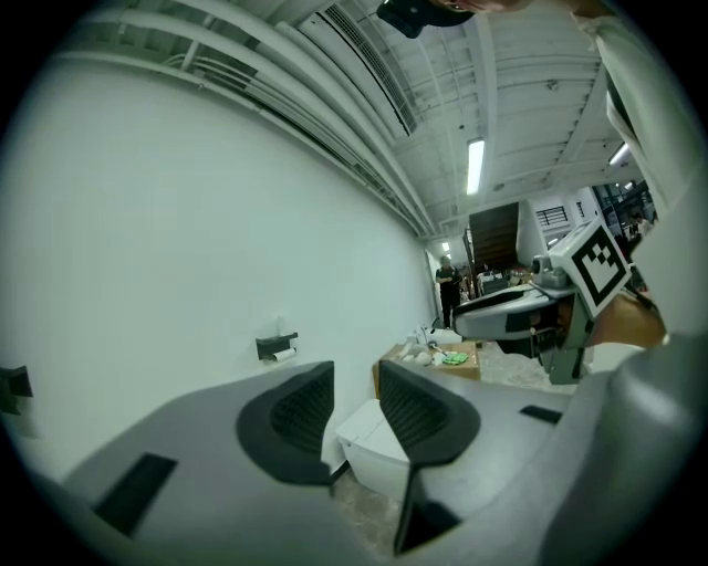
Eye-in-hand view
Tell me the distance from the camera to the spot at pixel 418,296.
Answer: around 273 cm
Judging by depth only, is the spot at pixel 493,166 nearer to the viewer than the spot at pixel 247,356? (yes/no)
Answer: no
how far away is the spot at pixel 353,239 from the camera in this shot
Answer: around 137 cm
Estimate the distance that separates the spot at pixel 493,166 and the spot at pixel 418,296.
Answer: around 230 cm
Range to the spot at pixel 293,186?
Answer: around 93 cm
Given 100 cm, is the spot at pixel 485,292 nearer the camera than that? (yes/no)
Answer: no
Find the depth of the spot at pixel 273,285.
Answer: around 74 cm
